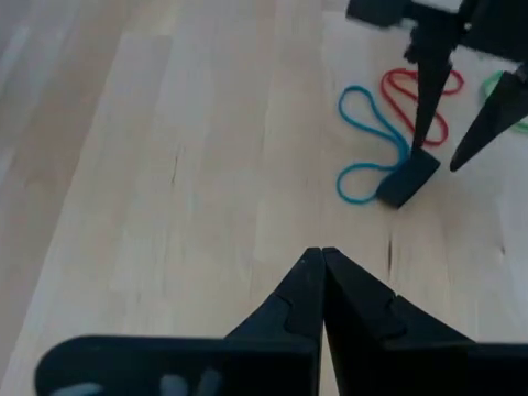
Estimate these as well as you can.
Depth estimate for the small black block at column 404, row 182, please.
About 10.8 inches
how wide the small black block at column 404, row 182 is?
About 0.9 inches
